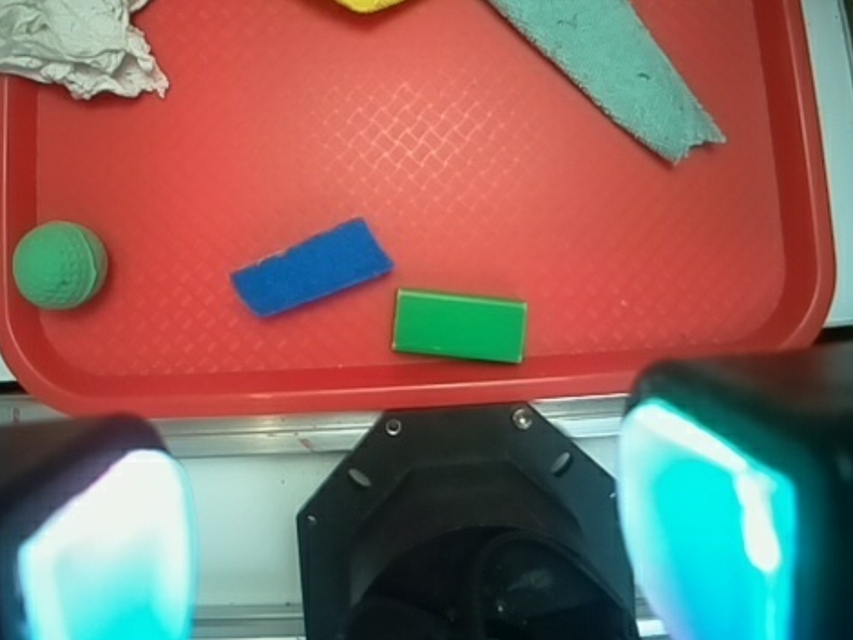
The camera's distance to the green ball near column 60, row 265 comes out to 303 millimetres.
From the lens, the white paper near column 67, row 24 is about 325 millimetres away.
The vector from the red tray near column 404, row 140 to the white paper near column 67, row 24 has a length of 201 millimetres.
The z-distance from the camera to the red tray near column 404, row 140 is 342 millimetres.
